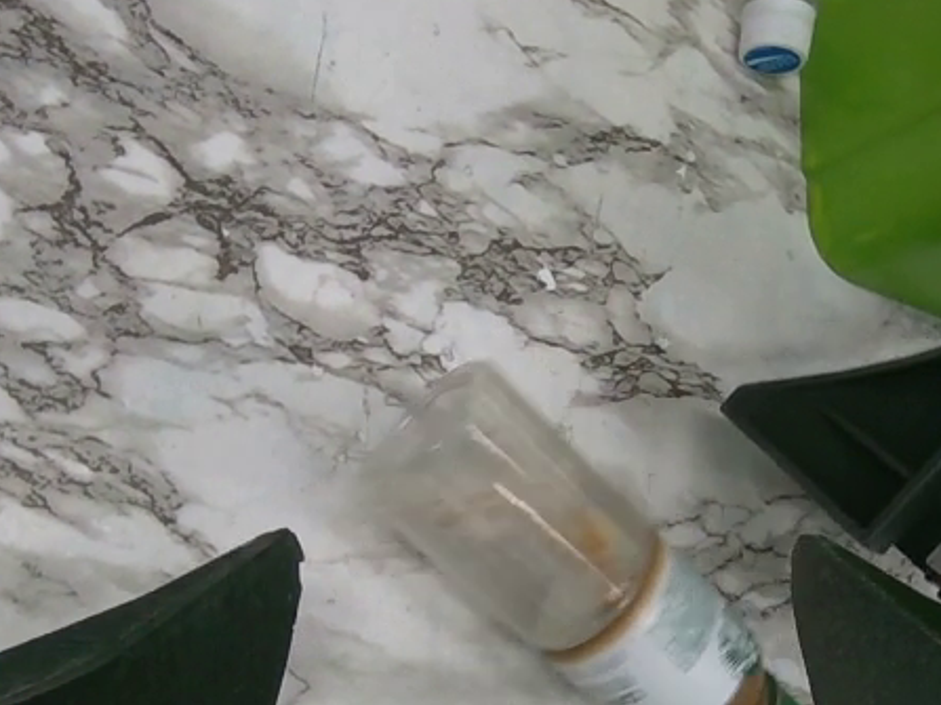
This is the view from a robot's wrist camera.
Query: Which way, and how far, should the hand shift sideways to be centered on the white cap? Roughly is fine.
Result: right by 90 mm
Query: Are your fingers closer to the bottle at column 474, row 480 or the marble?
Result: the bottle
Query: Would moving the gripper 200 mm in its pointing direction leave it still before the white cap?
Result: yep
